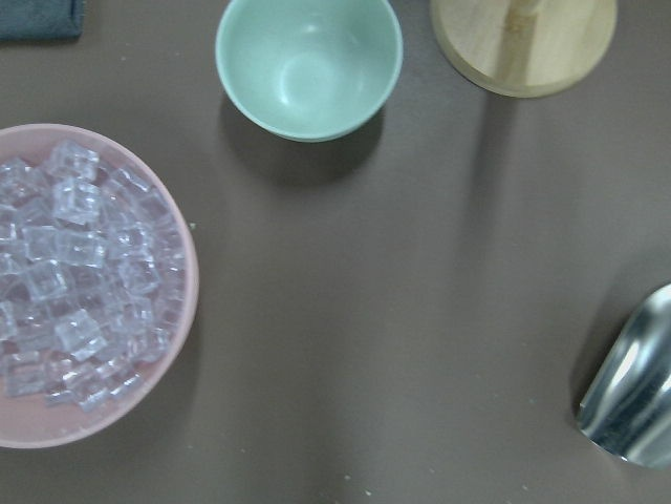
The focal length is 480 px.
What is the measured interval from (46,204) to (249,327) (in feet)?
0.549

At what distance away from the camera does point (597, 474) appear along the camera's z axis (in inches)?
14.31

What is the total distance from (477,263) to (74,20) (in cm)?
39.0

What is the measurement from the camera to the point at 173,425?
1.246ft

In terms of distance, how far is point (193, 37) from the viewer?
414mm

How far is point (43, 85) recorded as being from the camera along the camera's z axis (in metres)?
0.416

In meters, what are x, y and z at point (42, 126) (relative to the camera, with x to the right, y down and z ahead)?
(-0.188, -0.079, 0.309)

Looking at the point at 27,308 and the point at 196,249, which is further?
the point at 196,249

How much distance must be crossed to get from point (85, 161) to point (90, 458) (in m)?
0.231

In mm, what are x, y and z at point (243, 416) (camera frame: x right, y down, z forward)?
(-73, 129, 378)

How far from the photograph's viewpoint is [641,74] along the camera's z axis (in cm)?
39.5

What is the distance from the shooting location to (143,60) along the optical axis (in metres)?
0.414

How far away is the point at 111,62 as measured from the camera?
1.362 feet

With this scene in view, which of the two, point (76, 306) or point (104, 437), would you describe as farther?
point (104, 437)

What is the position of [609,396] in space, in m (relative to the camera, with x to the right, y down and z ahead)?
(0.197, 0.105, 0.349)

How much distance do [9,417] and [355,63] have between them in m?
0.361

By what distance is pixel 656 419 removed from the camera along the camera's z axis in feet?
1.126

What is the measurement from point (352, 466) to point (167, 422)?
0.488ft

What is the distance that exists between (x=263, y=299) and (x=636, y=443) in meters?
0.294

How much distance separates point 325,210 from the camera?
0.393 m
